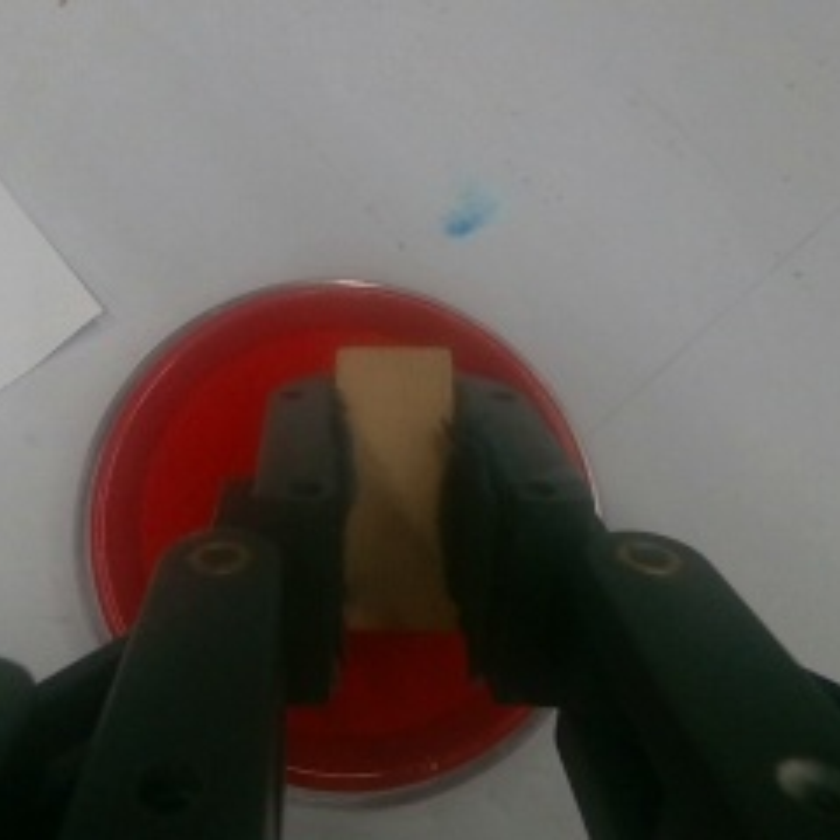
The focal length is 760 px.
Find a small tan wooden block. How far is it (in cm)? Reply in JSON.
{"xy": [393, 379], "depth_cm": 9.7}
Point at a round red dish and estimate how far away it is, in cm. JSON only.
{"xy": [414, 722], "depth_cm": 10.6}
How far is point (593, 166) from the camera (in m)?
0.155
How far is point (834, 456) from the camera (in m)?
0.140
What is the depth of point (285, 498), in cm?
7.7
